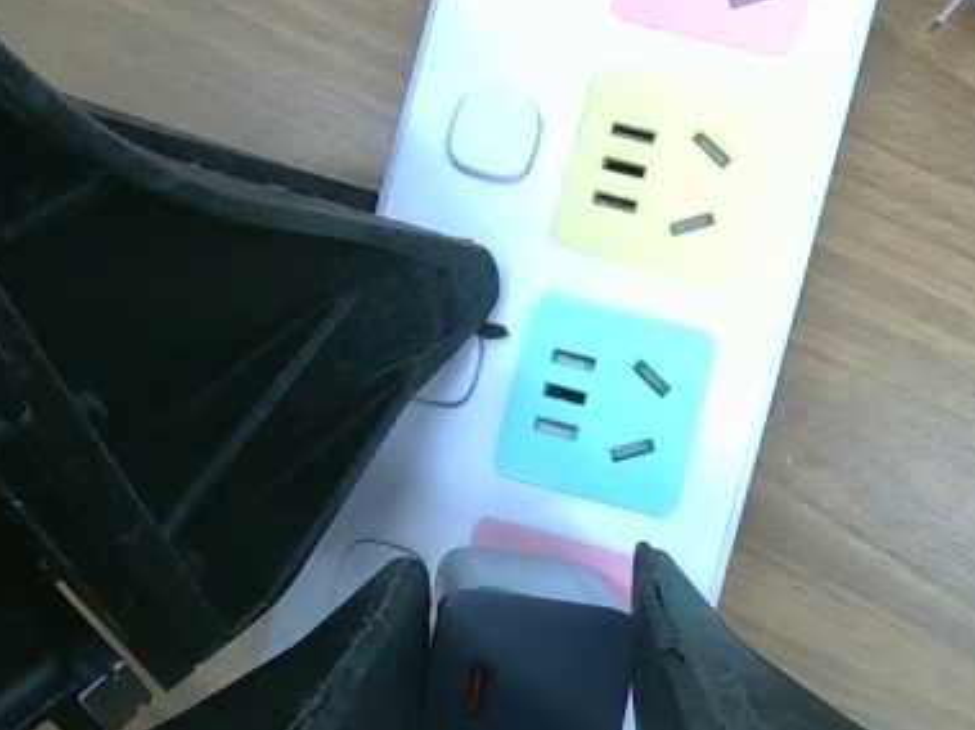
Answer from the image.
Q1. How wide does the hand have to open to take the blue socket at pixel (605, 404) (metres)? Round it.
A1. 0.03 m

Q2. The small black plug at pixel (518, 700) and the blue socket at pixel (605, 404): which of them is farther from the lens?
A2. the blue socket

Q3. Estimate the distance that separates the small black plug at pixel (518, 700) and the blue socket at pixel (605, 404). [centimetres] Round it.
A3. 6 cm

